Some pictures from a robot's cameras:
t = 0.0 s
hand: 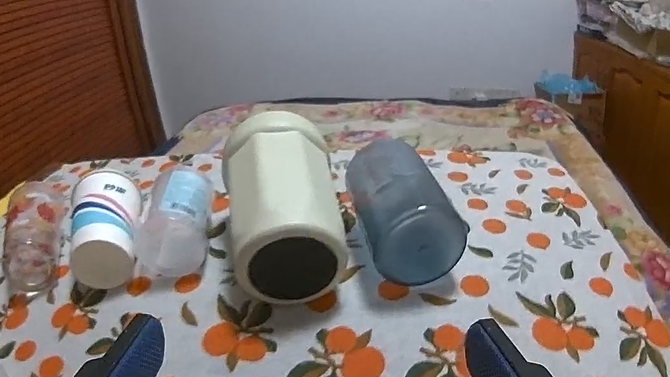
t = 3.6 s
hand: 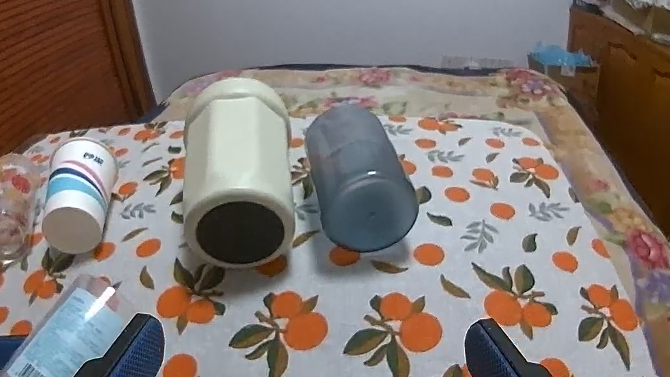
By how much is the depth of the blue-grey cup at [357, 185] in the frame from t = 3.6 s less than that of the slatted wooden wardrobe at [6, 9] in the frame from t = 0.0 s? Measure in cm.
43.8 cm.
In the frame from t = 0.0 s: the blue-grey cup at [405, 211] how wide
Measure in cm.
Approximately 6.0 cm.
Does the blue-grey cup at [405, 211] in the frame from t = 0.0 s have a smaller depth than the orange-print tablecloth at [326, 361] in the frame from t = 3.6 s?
No.
